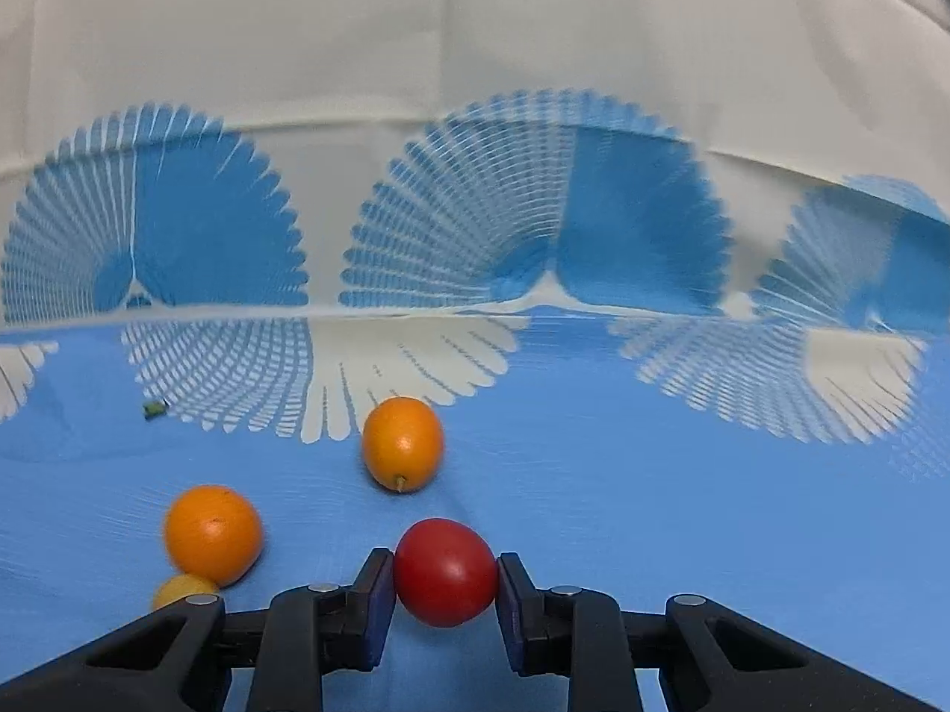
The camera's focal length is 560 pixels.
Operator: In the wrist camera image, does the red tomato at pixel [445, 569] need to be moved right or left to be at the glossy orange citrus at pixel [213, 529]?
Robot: left
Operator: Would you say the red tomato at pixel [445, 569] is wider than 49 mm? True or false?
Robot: false
